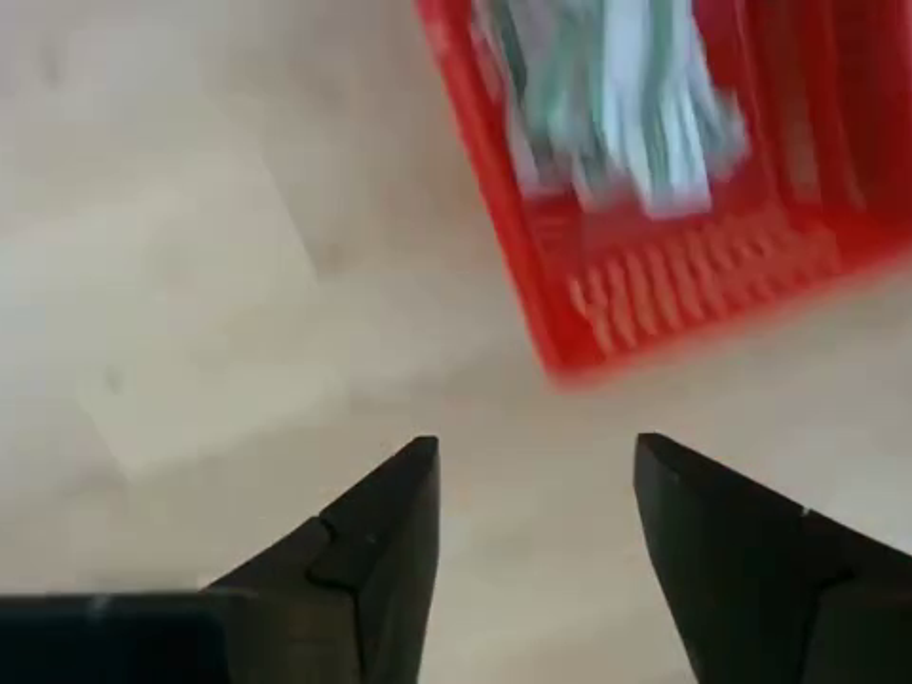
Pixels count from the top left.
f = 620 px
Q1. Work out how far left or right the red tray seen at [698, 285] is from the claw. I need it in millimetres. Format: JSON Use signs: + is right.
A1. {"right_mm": 57}

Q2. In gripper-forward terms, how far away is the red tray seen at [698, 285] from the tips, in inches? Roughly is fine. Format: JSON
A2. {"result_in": 3}

